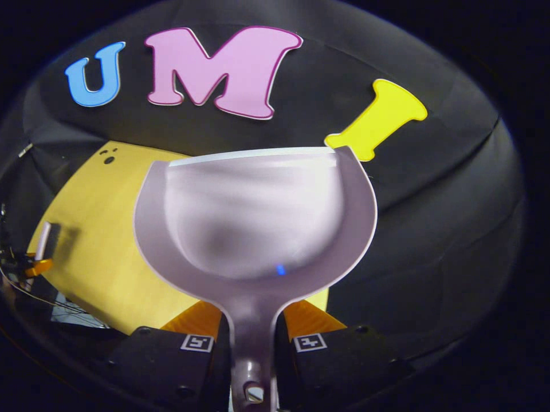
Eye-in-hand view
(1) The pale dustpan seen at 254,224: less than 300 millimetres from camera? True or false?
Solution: true
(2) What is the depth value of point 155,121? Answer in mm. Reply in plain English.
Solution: Somewhere near 415 millimetres.
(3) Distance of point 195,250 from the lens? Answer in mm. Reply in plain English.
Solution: Depth: 147 millimetres.
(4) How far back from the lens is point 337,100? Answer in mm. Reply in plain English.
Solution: Approximately 313 millimetres.
